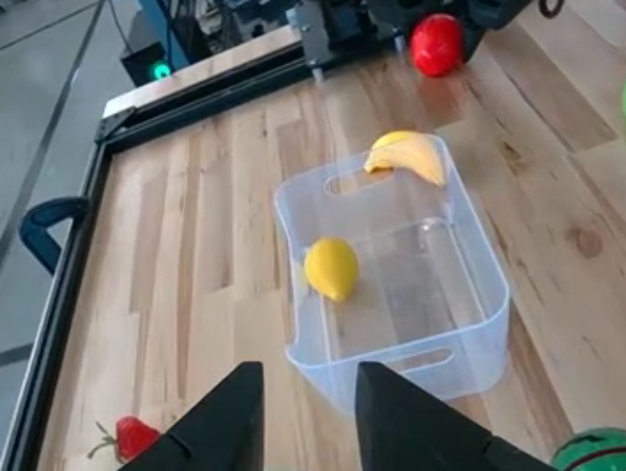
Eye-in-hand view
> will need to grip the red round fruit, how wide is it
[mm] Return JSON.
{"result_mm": 59}
